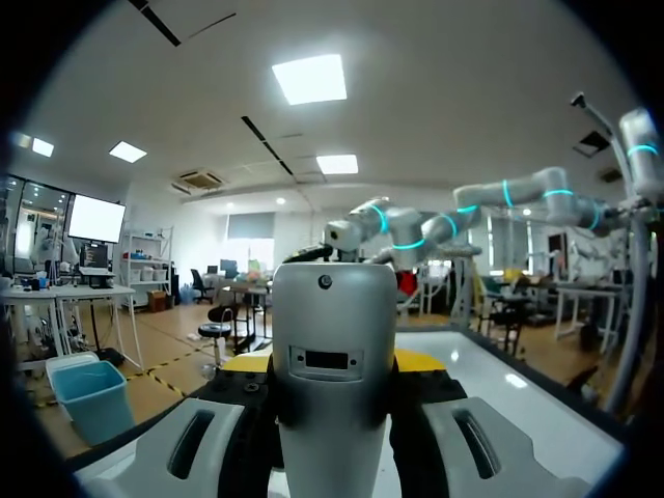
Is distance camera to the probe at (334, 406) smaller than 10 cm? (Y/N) Y
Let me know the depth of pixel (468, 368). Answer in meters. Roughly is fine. around 0.38 m
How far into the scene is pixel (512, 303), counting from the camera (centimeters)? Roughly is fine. around 186 cm
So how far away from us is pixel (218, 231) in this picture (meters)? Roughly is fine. around 5.42 m
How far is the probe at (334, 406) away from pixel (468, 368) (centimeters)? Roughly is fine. around 47 cm
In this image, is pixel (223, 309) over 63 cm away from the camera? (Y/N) Y
